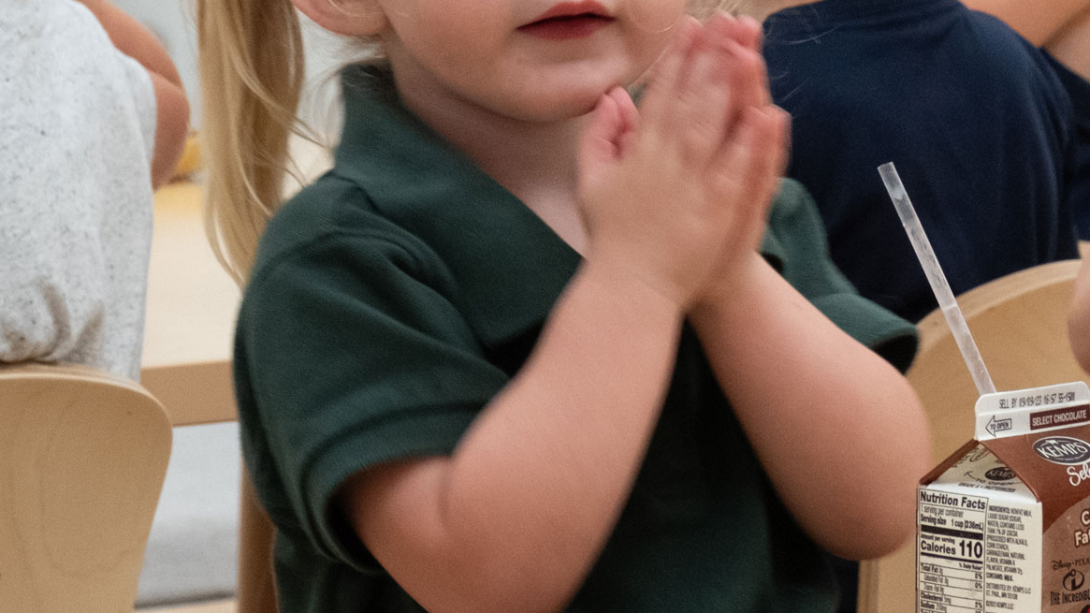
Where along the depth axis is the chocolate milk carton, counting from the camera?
1.24 metres
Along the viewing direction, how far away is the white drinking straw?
1.31 metres
